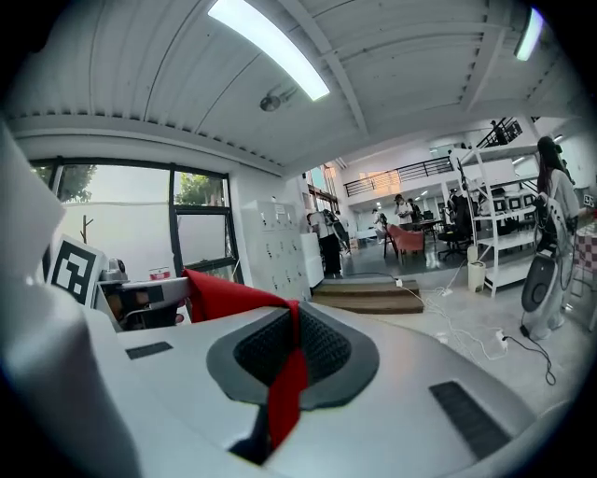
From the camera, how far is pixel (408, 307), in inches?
55.7 in.

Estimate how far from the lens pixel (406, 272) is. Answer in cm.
205.8 cm.

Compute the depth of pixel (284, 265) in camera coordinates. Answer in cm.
202.6 cm.

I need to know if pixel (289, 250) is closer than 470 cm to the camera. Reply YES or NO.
YES.

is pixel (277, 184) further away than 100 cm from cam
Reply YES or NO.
YES.

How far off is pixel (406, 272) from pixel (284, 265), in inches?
79.9 in.

